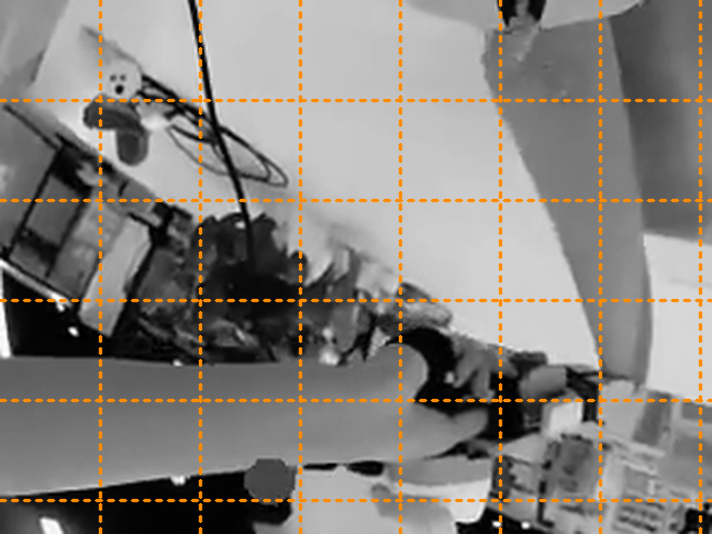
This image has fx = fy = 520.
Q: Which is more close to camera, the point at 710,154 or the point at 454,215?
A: point at 710,154
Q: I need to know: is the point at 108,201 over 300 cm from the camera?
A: Yep
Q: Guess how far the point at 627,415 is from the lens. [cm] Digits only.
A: 239.6
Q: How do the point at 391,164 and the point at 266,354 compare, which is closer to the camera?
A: point at 391,164
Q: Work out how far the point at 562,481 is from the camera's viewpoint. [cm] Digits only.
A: 325.3
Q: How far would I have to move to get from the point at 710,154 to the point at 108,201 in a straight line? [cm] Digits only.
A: 613.5
